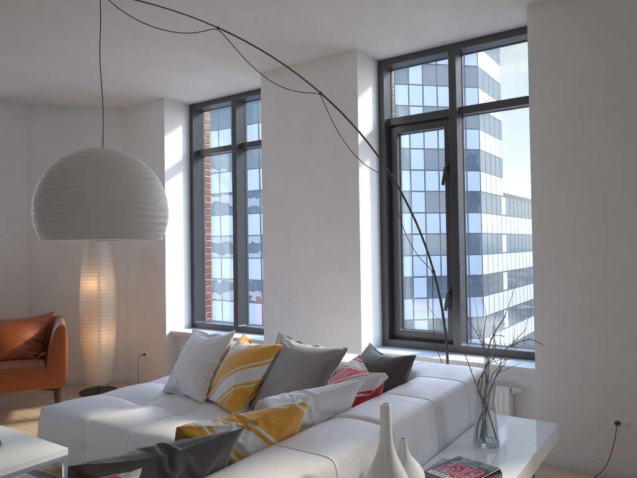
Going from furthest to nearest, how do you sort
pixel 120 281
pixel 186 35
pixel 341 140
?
pixel 120 281, pixel 341 140, pixel 186 35

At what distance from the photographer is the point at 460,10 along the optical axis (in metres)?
3.71

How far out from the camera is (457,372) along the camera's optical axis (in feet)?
9.87

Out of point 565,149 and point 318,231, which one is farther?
point 318,231

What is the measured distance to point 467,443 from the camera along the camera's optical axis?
2555 millimetres

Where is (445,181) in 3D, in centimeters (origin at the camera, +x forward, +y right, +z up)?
(439, 101, 46)

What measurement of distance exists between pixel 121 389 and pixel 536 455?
2797 millimetres

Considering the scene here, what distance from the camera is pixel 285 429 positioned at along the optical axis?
2.01m

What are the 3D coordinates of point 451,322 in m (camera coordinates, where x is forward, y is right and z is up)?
(4.35, 1.05, -0.66)

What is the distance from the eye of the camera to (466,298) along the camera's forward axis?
14.2 ft

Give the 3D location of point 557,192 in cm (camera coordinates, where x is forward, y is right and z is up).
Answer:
(353, 153, 30)

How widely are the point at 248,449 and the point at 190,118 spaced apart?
4.65 metres

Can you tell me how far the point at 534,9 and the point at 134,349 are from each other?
193 inches

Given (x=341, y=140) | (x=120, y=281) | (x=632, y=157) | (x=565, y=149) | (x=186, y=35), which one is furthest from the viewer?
(x=120, y=281)

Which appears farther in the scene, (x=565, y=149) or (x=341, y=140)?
(x=341, y=140)

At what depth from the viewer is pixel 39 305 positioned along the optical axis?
19.2 feet

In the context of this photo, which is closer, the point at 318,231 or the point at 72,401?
the point at 72,401

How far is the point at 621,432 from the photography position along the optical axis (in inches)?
130

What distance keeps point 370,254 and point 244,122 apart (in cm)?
214

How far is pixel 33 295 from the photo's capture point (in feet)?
19.1

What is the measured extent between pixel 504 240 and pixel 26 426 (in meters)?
4.10

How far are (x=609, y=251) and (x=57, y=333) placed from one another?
14.2 ft

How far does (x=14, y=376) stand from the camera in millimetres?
4609
